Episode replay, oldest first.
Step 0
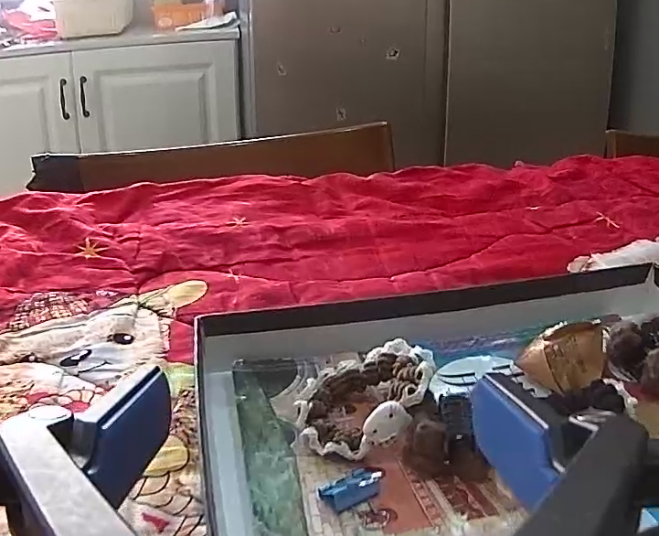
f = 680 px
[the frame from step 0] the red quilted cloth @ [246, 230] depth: 23.0 inches
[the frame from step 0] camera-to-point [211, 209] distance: 24.6 inches
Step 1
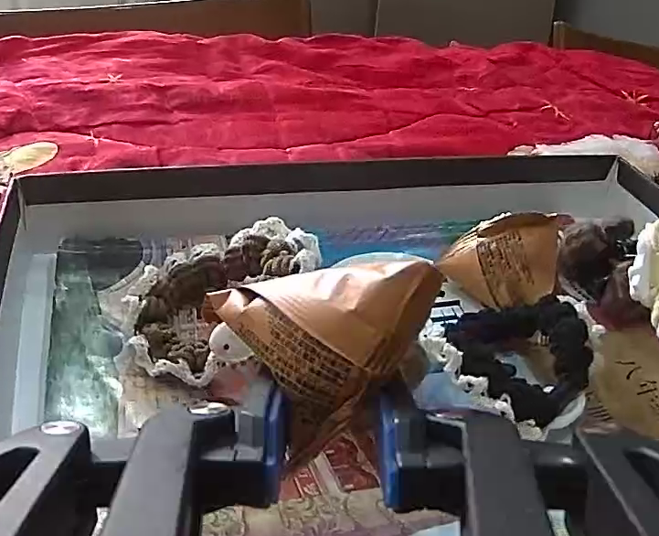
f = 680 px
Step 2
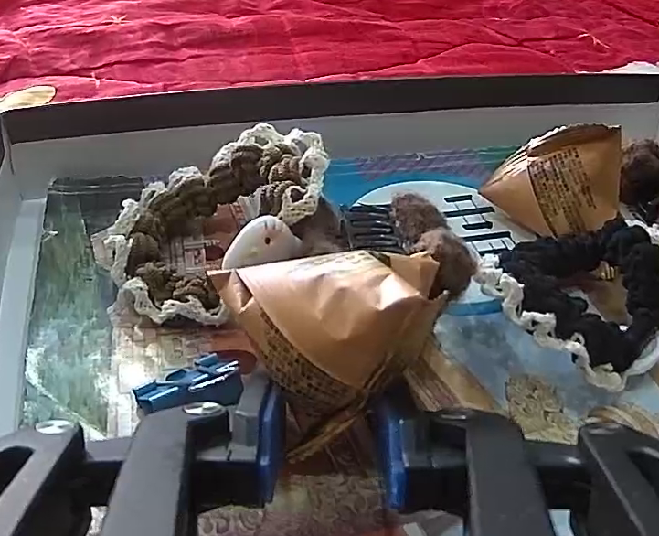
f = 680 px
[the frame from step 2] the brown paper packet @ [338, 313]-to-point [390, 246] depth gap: 2.4 inches
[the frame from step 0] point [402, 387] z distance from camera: 13.0 inches
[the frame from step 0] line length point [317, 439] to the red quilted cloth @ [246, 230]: 11.2 inches
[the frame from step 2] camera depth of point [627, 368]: 7.0 inches
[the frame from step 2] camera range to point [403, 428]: 4.3 inches
